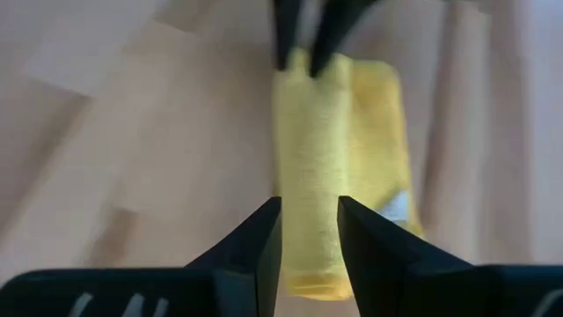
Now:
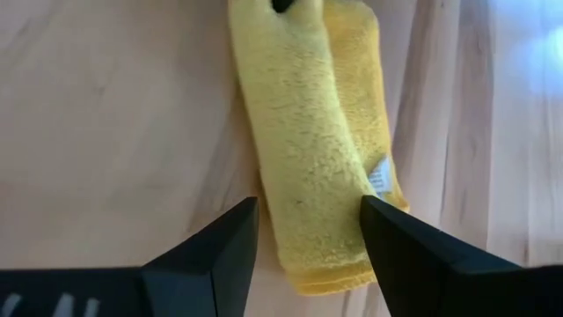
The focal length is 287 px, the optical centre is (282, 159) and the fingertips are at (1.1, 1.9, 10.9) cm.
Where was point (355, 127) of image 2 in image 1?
[376, 165]
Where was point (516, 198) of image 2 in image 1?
out of view
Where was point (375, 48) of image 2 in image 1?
[394, 99]
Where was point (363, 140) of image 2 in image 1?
[382, 176]
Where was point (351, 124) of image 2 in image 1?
[371, 164]
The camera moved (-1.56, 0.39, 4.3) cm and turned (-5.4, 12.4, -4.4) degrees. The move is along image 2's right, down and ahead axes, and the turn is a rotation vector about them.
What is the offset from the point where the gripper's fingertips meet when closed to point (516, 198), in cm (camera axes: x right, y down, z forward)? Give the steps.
Same point in image 1: out of view, so can't triangulate
Estimated depth ≈ 20.9 cm
Right of the camera ≈ 17.4 cm
Down from the camera ≈ 2.9 cm
Offset = (right, down, depth) - fingertips = (17.4, 2.9, 20.9) - (1.1, 1.9, 10.9) = (16.3, 1.0, 10.0) cm
If I closed now, would that point be between the fingertips? no
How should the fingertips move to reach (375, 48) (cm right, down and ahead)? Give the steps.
Same point in image 1: (394, 99)
Lens distortion: small
With the camera's turn undone = (394, 99) rotated by (5.4, -12.4, 4.4) degrees = (334, 81)
Disparity in x = 334 - 375 = -41 px
Pixels from centre = 334 - 282 = 52 px
Depth = (focal length * move right - pixels from centre * move ahead) / disparity = (287 * (-1.56) - 52 * 4.3) / (-41) = (-447.72 - 223.6) / (-41) = -671.32 / (-41) = 16.4 cm
Right of the camera = (x - centre x) * depth / focal length = (375 - 282) * 16.4 / 287 = 5.3 cm
Down from the camera = (y - centre y) * depth / focal length = (48 - 159) * 16.4 / 287 = -6.3 cm
Offset = (right, down, depth) - fingertips = (5.3, -6.3, 16.4) - (1.1, 1.9, 10.9) = (4.2, -8.2, 5.5) cm
If I closed now, would that point be between the fingertips? no
